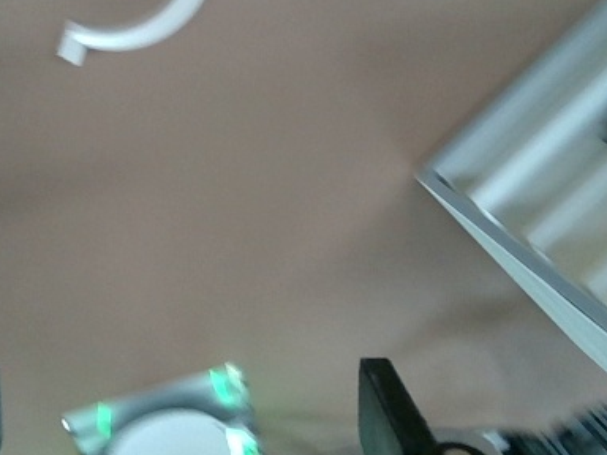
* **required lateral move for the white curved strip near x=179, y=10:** Left.
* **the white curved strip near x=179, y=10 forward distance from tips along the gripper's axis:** 35 cm.
